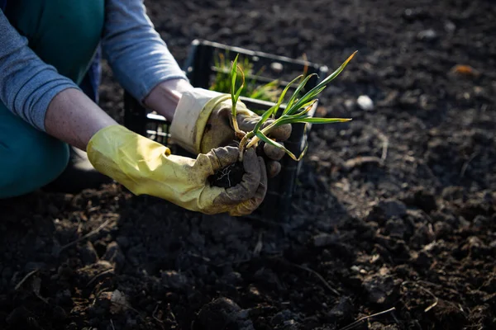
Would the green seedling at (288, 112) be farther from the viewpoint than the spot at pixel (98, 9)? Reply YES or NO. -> NO.
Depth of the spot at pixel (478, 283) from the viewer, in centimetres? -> 124.3
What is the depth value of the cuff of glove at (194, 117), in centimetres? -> 111.1
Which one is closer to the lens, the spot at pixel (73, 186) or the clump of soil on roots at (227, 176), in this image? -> clump of soil on roots at (227, 176)
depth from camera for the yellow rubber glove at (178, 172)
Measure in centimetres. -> 103.6
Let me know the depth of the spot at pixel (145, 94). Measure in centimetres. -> 120.3
